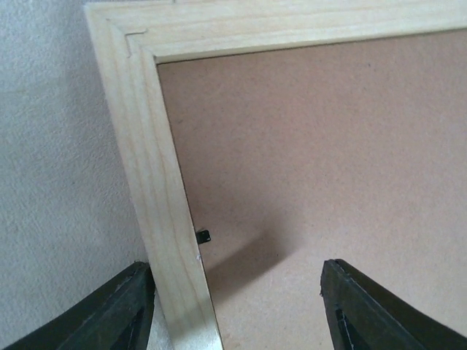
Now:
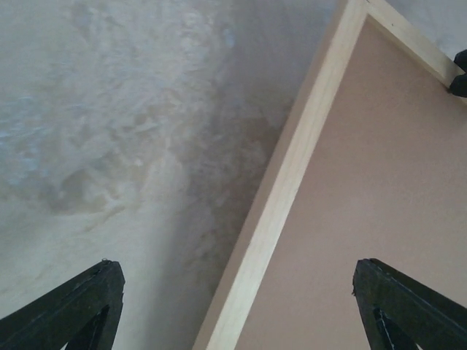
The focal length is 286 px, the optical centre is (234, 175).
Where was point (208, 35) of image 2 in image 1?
out of view
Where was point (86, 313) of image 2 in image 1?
on the gripper
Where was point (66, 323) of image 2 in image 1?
on the gripper
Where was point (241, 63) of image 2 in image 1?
out of view
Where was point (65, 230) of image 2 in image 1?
out of view
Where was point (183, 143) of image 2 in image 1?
out of view
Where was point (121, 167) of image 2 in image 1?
out of view
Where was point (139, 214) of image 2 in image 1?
out of view
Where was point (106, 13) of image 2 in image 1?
out of view
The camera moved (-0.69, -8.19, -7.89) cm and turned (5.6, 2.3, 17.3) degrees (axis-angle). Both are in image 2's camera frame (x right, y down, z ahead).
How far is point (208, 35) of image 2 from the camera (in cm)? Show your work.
In image 1: out of view, so can't triangulate
Depth ≈ 20.7 cm
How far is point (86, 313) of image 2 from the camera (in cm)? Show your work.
In image 1: it moves with the camera, so can't triangulate
Depth ≈ 7.4 cm
